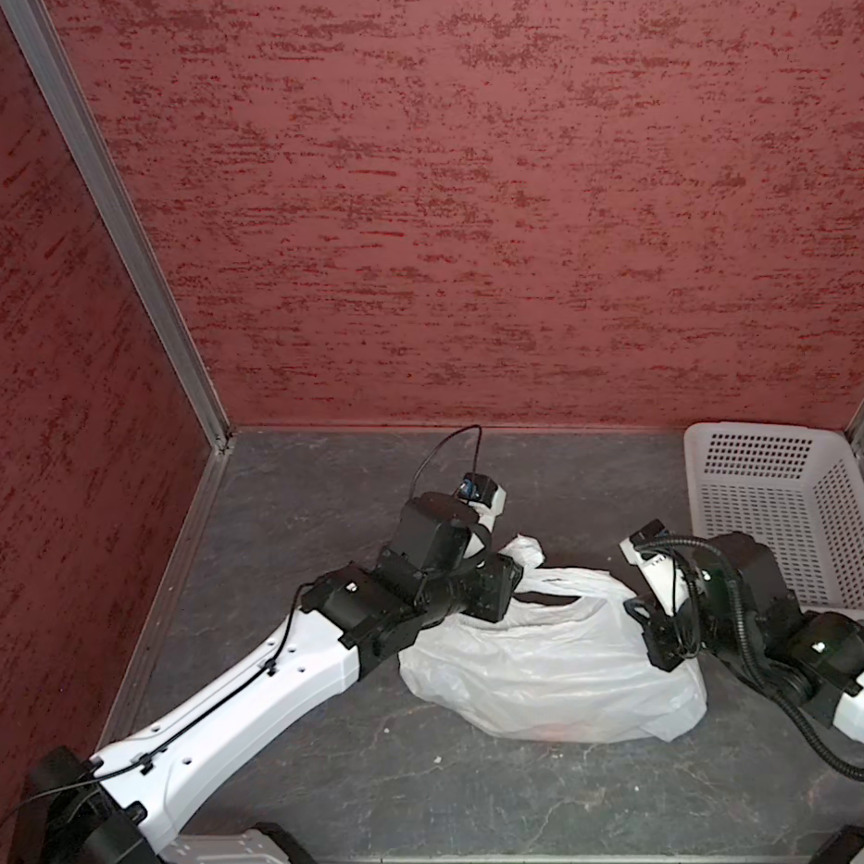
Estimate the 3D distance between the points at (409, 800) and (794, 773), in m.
0.491
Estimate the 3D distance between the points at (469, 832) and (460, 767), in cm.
7.7
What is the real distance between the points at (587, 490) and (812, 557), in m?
0.375
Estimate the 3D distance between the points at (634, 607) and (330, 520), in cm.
56.9
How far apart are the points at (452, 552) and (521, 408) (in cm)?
67.9
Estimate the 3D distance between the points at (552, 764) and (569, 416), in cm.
63.5
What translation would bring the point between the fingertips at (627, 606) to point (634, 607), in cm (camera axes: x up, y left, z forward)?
0.2, -0.4, -2.5
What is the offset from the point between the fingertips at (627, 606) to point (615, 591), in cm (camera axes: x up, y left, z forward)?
1.9, 1.6, -1.2
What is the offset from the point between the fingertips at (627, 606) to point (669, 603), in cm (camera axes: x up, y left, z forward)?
2.1, -2.5, -10.7
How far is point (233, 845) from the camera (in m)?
0.589
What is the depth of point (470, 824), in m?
0.814
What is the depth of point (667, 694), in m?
0.784
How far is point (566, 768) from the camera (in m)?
0.857
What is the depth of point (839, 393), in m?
1.213
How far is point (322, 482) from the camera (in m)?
1.169
